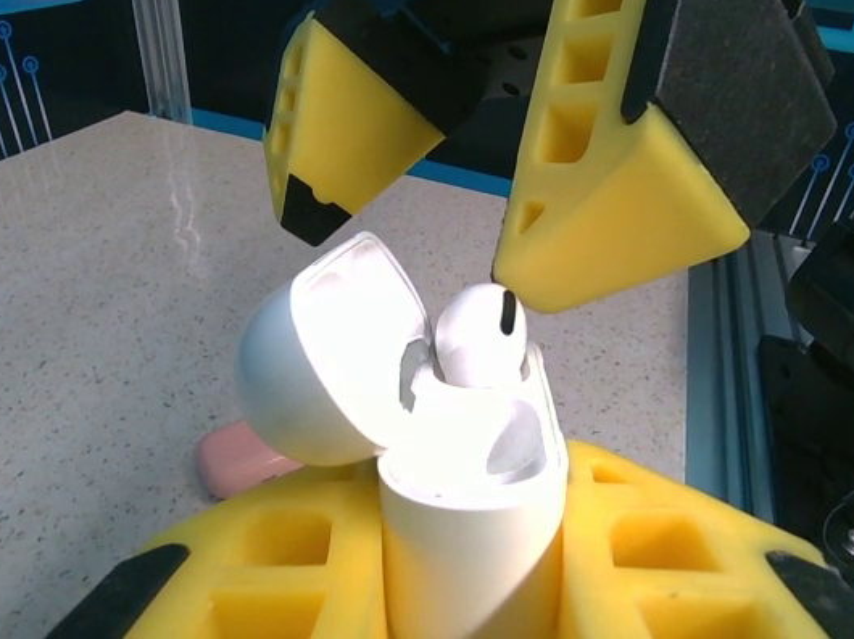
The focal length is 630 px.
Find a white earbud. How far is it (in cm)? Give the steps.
Pixel: (479, 337)
Endpoints: (434, 336), (526, 336)
Size in pixels = 526 − 434 = 92 px
Actual size ≈ 1.4 cm
Distance = focal length × actual size / size in pixels = 630 × 1.4 / 92 = 9.6 cm
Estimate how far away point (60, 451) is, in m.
0.36
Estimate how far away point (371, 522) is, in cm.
6.7
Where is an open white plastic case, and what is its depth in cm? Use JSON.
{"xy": [463, 511], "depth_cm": 6.0}
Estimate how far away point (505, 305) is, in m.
0.10
